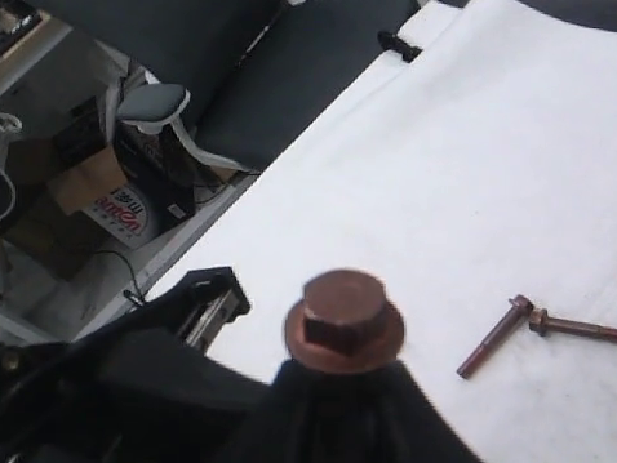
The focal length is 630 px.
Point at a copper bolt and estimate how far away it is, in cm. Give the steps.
Pixel: (520, 306)
Opposite edges: (465, 378), (526, 298)
Span in the image = √((526 − 465)² + (378 − 298)²) = 101 px
True span ≈ 7.2 cm
Depth = focal length × true span ÷ span in the image = 630 × 7.2 ÷ 101 = 44.9 cm
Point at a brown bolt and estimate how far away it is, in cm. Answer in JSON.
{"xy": [541, 323], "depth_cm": 43.4}
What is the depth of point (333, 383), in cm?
10.1
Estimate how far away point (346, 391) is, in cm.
10.1
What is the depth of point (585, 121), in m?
0.539
